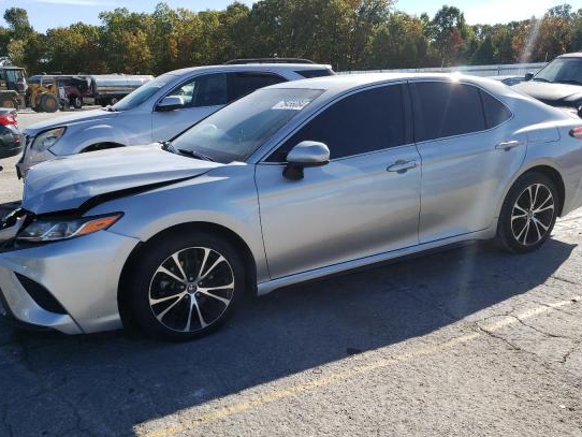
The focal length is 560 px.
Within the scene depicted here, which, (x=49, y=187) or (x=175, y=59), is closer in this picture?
(x=49, y=187)

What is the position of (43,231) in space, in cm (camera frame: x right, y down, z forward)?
(-149, 8, 337)

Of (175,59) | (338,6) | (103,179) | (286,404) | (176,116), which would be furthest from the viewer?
(175,59)

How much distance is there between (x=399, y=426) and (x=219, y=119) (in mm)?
2966

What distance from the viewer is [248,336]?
3738mm

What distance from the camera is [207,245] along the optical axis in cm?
358

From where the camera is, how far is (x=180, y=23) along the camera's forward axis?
246ft

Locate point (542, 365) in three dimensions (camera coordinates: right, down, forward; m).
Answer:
(1.50, 0.87, 3.29)

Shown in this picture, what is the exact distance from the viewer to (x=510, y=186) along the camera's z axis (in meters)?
4.83

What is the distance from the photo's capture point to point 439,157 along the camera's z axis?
4402mm

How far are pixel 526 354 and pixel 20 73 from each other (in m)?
47.5

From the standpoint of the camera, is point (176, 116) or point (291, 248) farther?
point (176, 116)

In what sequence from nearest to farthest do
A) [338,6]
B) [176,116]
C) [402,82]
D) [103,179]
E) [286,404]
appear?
[286,404]
[103,179]
[402,82]
[176,116]
[338,6]

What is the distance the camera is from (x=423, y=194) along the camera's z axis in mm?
4326

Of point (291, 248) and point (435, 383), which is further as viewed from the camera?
point (291, 248)

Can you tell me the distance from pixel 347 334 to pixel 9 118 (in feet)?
30.7

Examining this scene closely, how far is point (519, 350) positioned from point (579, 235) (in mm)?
2796

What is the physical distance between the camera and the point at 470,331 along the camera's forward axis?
3.74 metres

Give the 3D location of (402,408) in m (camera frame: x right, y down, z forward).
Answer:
(0.58, 1.00, 2.91)

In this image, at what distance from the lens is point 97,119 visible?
294 inches

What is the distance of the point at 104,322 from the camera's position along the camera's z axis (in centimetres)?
341

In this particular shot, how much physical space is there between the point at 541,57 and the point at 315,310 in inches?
3005

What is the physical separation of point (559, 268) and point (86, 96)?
140 feet
